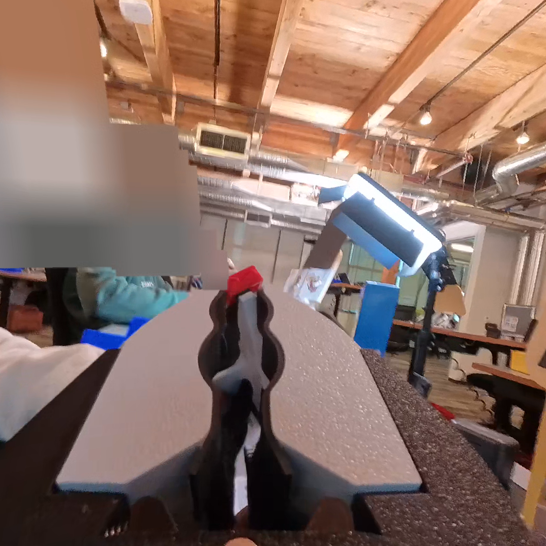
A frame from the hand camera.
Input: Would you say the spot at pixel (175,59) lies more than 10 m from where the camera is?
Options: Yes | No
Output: No
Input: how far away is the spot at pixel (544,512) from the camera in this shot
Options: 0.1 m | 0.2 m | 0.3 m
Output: 0.3 m
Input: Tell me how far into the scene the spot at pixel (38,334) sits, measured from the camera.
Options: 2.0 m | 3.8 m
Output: 3.8 m
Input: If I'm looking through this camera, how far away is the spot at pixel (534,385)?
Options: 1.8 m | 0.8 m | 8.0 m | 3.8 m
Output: 1.8 m
